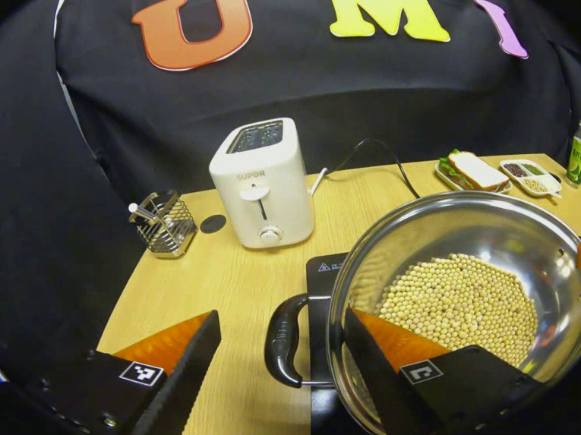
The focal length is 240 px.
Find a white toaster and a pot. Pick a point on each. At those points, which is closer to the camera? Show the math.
White toaster: at (255, 162), depth ≈ 27.5 cm
Pot: at (488, 225), depth ≈ 19.6 cm
Depths: 19.6 < 27.5
Answer: pot
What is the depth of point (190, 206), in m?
0.507
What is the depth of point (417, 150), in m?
0.554
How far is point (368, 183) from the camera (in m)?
0.464
